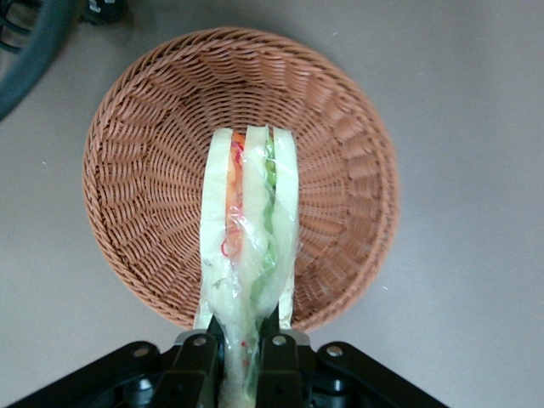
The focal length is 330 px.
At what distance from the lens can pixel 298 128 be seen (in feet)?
1.028

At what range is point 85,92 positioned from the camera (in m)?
0.340

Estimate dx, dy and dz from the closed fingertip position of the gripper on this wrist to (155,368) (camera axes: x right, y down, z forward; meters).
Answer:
(-0.027, 0.000, -0.056)

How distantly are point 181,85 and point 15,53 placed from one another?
7.05 inches

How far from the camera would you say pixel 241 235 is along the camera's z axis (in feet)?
0.465

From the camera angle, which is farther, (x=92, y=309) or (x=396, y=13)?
(x=92, y=309)

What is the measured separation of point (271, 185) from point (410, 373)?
0.359 m

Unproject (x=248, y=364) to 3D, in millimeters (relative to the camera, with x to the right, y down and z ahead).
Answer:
(-10, 60, 125)

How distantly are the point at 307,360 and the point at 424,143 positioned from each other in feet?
0.892

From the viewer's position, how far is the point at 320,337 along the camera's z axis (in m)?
0.392

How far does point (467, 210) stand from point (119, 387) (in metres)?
0.341

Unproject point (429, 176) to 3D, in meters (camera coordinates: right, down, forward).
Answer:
(0.154, -0.032, 0.326)

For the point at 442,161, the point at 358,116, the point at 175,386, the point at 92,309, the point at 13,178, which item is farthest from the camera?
the point at 92,309

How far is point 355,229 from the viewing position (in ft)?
1.057

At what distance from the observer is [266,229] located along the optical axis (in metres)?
0.144

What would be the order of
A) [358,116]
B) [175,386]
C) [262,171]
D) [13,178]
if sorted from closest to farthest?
[175,386] → [262,171] → [358,116] → [13,178]

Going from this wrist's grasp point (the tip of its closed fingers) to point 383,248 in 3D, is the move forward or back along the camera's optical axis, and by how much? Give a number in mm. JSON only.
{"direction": "forward", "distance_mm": 131}

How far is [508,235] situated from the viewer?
0.335 meters

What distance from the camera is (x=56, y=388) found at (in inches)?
3.64

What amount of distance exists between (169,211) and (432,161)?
27.4 cm

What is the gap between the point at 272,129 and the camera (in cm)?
17.3

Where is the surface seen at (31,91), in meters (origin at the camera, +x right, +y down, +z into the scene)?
(-0.255, -0.123, 0.345)

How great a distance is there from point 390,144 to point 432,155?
0.251ft

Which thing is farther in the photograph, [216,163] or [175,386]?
[216,163]

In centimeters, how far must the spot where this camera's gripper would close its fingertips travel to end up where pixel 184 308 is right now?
20.7

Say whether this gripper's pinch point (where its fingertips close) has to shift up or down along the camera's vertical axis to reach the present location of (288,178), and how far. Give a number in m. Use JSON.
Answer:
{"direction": "up", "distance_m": 0.067}

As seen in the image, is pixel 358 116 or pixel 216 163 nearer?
pixel 216 163
